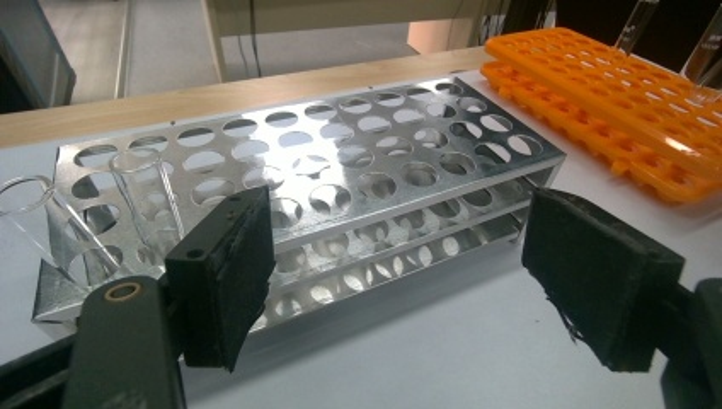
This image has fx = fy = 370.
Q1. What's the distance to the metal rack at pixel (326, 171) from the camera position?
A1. Roughly 179 mm.

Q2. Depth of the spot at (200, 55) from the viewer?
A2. Roughly 2049 mm.

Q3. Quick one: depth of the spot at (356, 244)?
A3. Roughly 183 mm.

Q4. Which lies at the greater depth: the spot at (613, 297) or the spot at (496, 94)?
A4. The spot at (496, 94).

